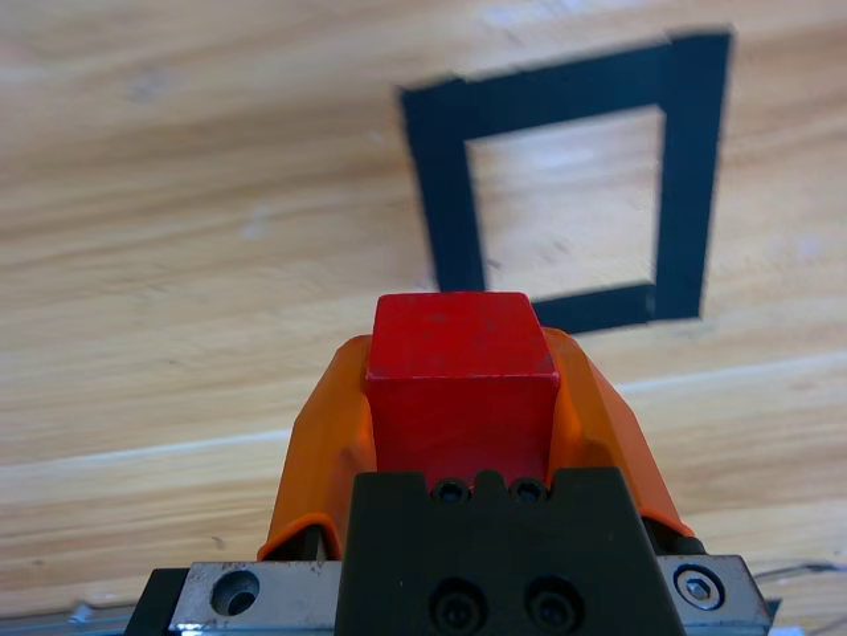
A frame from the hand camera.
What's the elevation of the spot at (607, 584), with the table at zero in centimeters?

13.9cm

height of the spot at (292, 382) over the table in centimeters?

0.0cm

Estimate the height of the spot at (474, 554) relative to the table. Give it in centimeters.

13.4cm

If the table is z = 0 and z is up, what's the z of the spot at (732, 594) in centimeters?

13.6cm

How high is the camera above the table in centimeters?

17.7cm

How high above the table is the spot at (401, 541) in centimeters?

13.2cm

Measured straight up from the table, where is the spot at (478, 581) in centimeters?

13.8cm

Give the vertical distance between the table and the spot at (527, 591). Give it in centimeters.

13.9cm

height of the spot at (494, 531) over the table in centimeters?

13.1cm

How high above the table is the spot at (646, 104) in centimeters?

0.0cm

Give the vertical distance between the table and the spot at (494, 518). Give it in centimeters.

12.9cm

